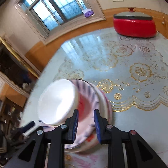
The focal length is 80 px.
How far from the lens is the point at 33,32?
1271 millimetres

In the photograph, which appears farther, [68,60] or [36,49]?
[36,49]

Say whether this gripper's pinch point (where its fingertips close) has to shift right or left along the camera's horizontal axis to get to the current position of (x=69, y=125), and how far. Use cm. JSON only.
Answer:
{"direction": "left", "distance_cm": 2.0}

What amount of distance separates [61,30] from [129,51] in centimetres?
144.0

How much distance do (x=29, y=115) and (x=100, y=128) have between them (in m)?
0.460

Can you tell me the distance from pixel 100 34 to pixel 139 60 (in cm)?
43.7

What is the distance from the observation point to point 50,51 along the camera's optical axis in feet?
5.625

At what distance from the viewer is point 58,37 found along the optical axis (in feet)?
4.467

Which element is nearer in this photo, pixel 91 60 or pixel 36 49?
pixel 91 60

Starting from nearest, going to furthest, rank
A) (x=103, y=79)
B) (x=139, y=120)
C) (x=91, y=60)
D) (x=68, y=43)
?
1. (x=139, y=120)
2. (x=103, y=79)
3. (x=91, y=60)
4. (x=68, y=43)

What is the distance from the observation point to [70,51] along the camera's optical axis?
0.560 metres

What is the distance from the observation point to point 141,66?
24.0 cm

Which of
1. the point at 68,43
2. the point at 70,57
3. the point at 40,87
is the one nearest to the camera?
the point at 40,87

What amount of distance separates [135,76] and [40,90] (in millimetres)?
487

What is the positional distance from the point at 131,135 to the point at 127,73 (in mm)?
243

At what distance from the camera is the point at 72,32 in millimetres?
1252

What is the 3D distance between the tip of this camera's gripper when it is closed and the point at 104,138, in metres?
0.068

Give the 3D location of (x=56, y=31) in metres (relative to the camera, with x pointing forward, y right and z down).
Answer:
(1.280, -0.550, -1.060)

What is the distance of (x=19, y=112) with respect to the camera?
67.32 inches

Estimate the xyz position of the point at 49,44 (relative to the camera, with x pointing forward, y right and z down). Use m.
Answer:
(1.538, -0.798, -0.926)

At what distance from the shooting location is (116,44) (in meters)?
0.387

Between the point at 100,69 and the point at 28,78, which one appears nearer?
the point at 100,69

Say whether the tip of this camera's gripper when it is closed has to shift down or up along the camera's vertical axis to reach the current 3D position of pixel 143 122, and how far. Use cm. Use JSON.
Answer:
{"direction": "down", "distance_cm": 5.2}

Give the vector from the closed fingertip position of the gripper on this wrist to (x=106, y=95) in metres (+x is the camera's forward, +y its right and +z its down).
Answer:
(0.116, 0.067, -0.012)

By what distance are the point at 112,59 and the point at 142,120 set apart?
26.7 cm

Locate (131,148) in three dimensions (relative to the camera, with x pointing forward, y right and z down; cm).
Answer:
(4.2, 4.1, 5.5)

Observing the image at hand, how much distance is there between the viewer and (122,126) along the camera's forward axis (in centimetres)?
16.7
